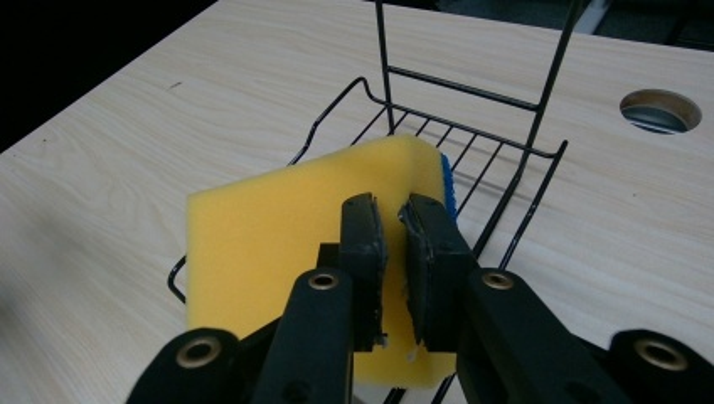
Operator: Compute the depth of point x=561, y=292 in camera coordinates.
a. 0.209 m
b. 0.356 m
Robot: a
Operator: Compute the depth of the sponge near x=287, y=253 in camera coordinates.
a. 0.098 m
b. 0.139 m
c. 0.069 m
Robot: b
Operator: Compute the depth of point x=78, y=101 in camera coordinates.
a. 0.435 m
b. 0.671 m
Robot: a
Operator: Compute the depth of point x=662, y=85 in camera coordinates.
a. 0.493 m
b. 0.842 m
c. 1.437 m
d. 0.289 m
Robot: d
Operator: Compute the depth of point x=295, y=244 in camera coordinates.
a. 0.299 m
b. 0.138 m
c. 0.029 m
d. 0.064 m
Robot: b
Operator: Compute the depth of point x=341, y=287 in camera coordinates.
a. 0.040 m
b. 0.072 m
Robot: b
